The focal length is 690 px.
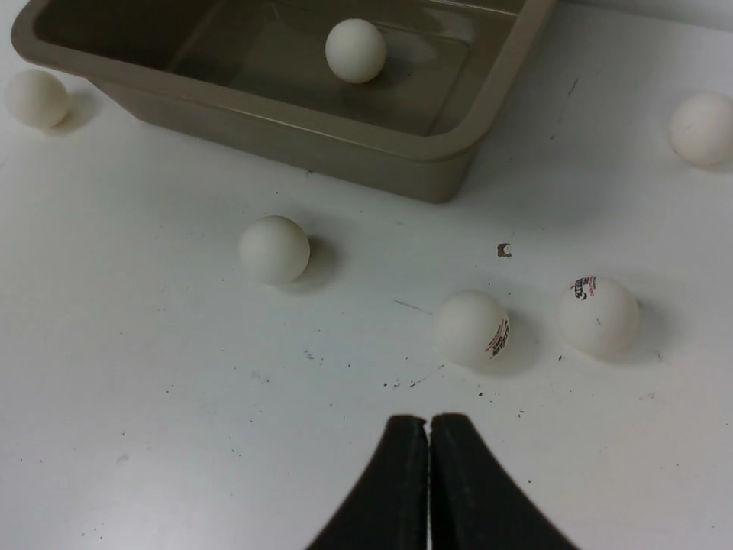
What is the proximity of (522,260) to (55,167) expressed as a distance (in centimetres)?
32.5

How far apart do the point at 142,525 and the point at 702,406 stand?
288 millimetres

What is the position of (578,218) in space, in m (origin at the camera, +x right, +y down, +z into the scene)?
(0.124, -0.033, 0.399)

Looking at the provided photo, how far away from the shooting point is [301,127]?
34.7cm

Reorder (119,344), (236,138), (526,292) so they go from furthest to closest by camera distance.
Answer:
1. (236,138)
2. (119,344)
3. (526,292)

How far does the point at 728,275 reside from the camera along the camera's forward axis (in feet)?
1.200

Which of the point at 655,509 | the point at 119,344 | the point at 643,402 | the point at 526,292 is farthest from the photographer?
the point at 119,344

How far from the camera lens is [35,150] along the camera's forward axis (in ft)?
1.649

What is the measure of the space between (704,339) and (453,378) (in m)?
0.132

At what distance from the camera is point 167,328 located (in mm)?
412

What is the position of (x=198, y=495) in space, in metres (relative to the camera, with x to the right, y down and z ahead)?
(-0.086, 0.114, 0.361)

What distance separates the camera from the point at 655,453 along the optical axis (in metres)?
0.329

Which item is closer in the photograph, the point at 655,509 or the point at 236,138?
the point at 655,509

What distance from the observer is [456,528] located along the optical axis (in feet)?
0.269

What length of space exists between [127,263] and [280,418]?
0.149 metres

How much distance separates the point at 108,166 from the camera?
48.3cm

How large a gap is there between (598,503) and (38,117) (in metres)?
0.432

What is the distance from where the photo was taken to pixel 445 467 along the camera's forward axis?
95mm

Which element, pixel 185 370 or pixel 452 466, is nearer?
pixel 452 466

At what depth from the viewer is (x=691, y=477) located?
321mm

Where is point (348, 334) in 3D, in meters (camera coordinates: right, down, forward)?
(-0.010, 0.034, 0.390)

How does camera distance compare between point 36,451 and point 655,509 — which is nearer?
point 655,509

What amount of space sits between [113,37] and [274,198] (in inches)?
6.25
